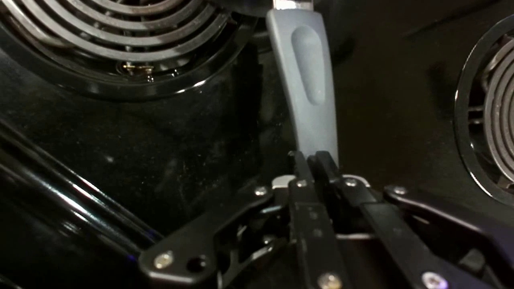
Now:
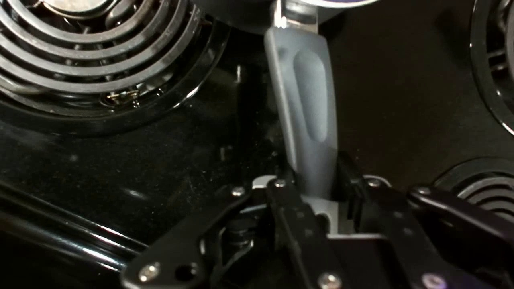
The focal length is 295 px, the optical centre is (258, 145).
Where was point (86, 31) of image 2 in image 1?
[120, 1]
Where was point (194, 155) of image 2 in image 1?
[193, 138]
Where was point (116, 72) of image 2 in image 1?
[138, 45]
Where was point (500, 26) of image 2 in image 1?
[483, 86]
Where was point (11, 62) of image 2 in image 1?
[44, 12]
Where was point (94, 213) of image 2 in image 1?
[87, 171]
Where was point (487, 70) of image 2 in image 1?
[465, 121]
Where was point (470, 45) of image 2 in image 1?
[455, 97]
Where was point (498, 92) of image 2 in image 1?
[471, 144]
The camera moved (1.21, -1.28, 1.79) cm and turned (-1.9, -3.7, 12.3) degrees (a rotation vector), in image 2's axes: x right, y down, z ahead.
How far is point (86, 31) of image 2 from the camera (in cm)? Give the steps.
In image 1: (120, 1)
Lens distortion: small
Corrected for the turn = (120, 1) rotated by (1.9, 3.7, -12.3) degrees = (113, 24)
Parallax in x = 113 - 86 = 27 px
Pixels from centre = 113 - 258 = -145 px
Depth = (focal length * move right - pixels from centre * move ahead) / parallax = (295 * 1.21 - (-145) * 1.79) / 27 = (356.95 - (-259.55)) / 27 = 616.5 / 27 = 22.8 cm
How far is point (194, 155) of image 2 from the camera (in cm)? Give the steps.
In image 1: (193, 138)
Lens distortion: small
Corrected for the turn = (193, 138) rotated by (1.9, 3.7, -12.3) degrees = (212, 140)
Parallax in x = 212 - 194 = 18 px
Pixels from centre = 212 - 258 = -46 px
Depth = (focal length * move right - pixels from centre * move ahead) / parallax = (295 * 1.21 - (-46) * 1.79) / 18 = (356.95 - (-82.34)) / 18 = 439.29 / 18 = 24.4 cm
